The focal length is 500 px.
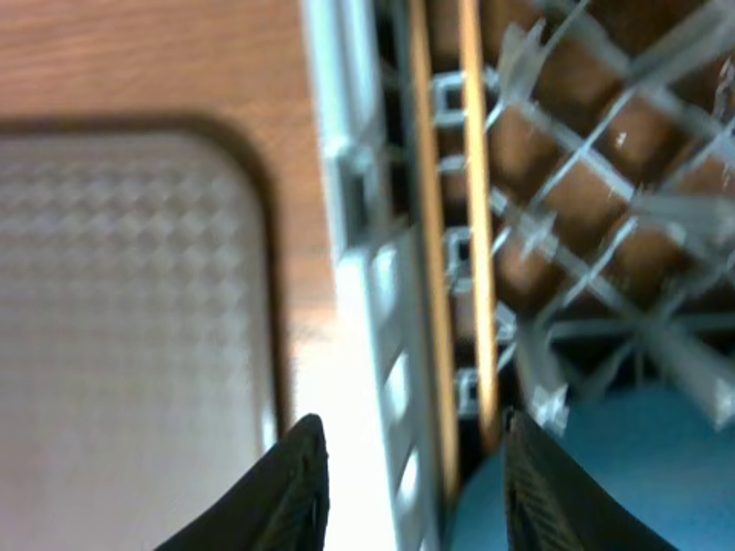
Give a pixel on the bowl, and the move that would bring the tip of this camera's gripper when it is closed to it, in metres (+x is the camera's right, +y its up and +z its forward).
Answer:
[654,475], offset (0.078, -0.025, 0.045)

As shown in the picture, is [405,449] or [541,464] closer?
[541,464]

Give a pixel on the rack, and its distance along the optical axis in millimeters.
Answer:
(365, 247), 151 millimeters

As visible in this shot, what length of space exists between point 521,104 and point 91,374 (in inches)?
10.80

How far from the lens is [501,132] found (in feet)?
0.72

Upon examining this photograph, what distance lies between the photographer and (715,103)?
0.641ft

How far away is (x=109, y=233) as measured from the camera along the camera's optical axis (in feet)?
0.91

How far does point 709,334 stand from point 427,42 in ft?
0.58

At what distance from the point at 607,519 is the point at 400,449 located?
0.12m

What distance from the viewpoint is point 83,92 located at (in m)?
0.27

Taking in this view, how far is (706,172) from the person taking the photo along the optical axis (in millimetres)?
200

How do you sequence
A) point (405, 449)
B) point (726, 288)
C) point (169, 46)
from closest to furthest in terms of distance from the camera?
1. point (405, 449)
2. point (726, 288)
3. point (169, 46)

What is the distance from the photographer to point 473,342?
0.23 m

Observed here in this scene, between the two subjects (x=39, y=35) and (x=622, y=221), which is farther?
(x=39, y=35)

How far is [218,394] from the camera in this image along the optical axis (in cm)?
28.0

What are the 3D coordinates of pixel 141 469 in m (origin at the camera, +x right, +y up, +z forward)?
(-0.132, -0.114, 0.300)

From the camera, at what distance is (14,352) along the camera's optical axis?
30.6cm

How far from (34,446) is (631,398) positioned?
33.5 cm

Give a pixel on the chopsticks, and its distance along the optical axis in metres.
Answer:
(478, 230), 0.212 metres

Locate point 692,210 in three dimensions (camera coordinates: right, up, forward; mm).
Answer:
(100, 20, 145)
